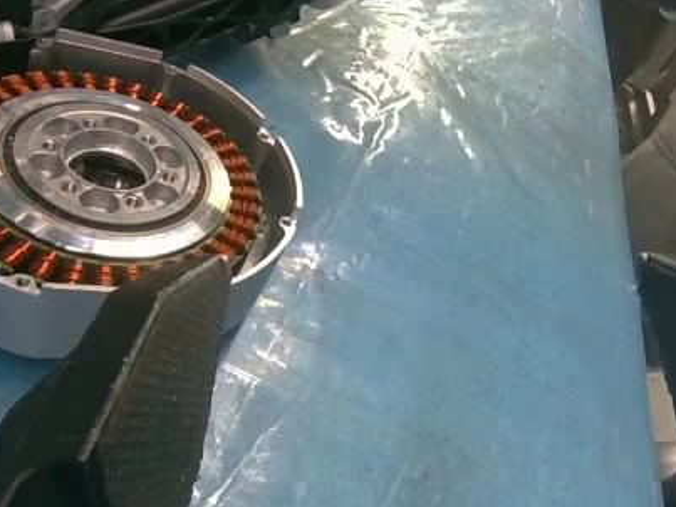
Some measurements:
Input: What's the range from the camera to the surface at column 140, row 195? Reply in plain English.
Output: The depth of the surface at column 140, row 195 is 155 millimetres.
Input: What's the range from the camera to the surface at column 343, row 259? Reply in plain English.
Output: The depth of the surface at column 343, row 259 is 213 millimetres.
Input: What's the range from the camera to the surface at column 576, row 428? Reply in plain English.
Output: The depth of the surface at column 576, row 428 is 204 millimetres.
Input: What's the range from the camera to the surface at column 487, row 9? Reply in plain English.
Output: The depth of the surface at column 487, row 9 is 435 millimetres.
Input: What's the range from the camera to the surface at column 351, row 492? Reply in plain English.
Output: The depth of the surface at column 351, row 492 is 158 millimetres.
